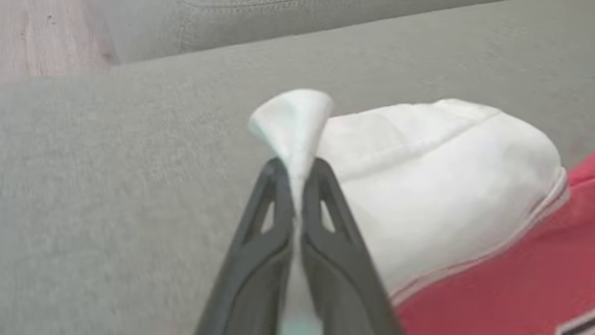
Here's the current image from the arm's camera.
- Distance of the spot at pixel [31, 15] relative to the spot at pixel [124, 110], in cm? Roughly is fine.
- 94 centimetres
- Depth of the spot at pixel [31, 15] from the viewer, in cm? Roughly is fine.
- 102 centimetres
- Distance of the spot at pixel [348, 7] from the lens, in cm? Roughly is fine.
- 53 centimetres
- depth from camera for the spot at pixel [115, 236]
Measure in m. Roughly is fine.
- 0.22 metres
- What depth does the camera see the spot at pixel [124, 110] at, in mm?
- 291 millimetres
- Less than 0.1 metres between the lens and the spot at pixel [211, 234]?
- No
